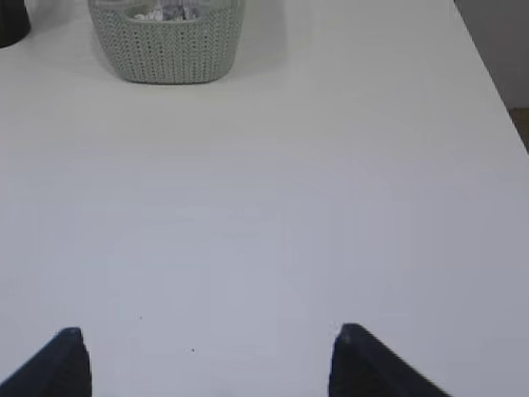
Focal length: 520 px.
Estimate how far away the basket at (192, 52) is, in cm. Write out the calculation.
Actual size ~ 13.3 cm
Edges: (100, 42), (237, 42)
Size in pixels = 237 - 100 = 137 px
Depth = focal length * actual size / size in pixels = 520 * 13.3 / 137 = 50.5 cm
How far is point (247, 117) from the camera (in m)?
0.506
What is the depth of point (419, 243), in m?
0.415
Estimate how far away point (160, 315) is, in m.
0.380
